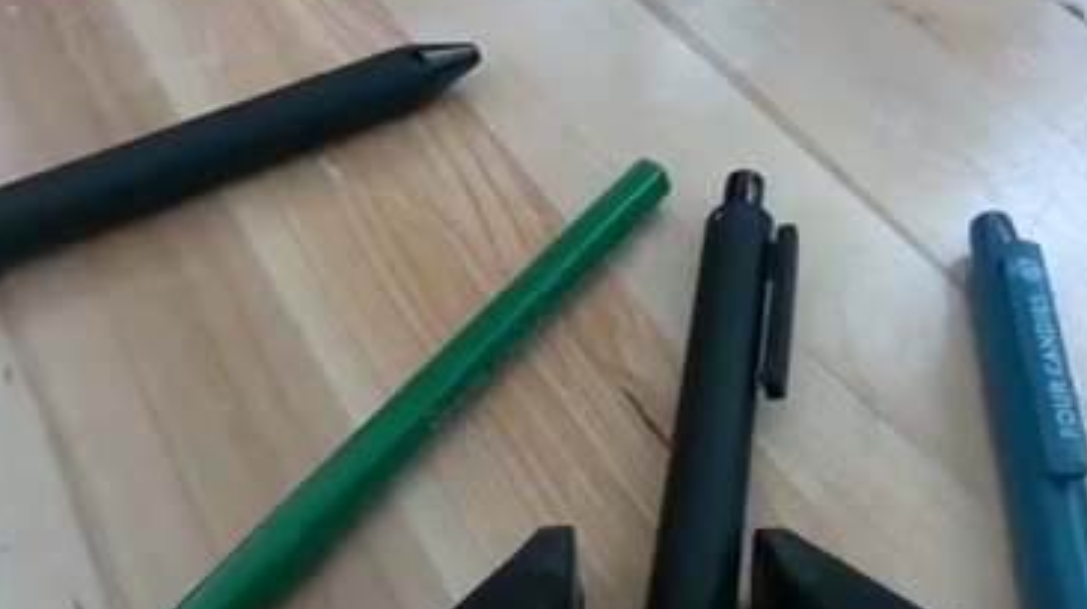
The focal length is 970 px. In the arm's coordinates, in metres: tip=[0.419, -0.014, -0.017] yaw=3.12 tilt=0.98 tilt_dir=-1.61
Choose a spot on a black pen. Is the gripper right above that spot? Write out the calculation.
Black pen: pixel (696, 500)
Spot straight below the gripper: (659, 574)
Offset right in the picture ≈ 0.004 m
Offset up in the picture ≈ 0.007 m
Picture right, in the arm's axes = (cos(yaw), sin(yaw)) = (cos(3.12), sin(3.12)) = (-1.000, 0.022)
Picture up, in the arm's axes = (-sin(yaw), cos(yaw)) = (-0.022, -1.000)
Move = offset right × picture right + offset up × picture up = 0.004 × (-1.000, 0.022) + 0.007 × (-0.022, -1.000) = (-0.004, -0.007) m
Goal = tip + move = (0.419, -0.014) + (-0.004, -0.007) = (0.415, -0.021) m
Length of the move = √((-0.004)² + (-0.007)²) = 0.008 m
Lined up (within 0.02 m)? 0.008 < 0.02, so yes
